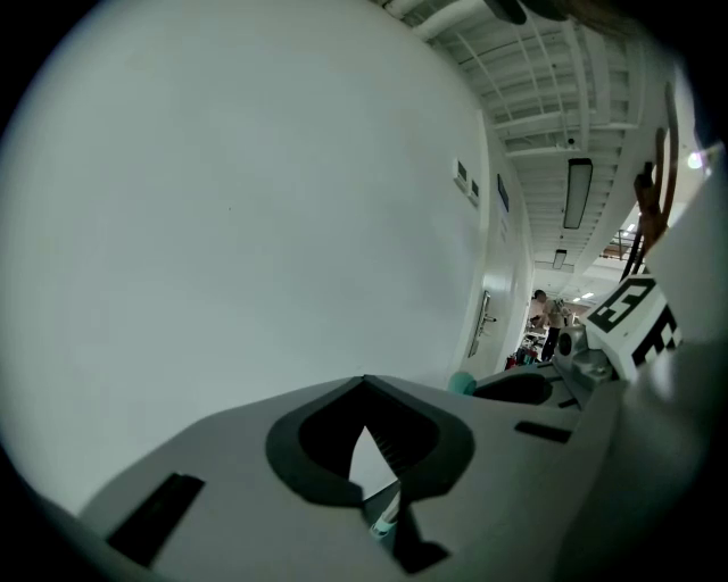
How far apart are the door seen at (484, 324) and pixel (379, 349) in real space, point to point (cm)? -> It's about 68.9 centimetres.
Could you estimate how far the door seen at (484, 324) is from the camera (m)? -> The door seen at (484, 324) sits about 0.742 metres away.
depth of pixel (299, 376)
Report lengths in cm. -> Around 24.4 centimetres.
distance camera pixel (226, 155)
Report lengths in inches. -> I'd estimate 5.5 inches.
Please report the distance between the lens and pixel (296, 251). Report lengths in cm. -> Somewhere near 21.8 centimetres.
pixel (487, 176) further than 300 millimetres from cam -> Yes
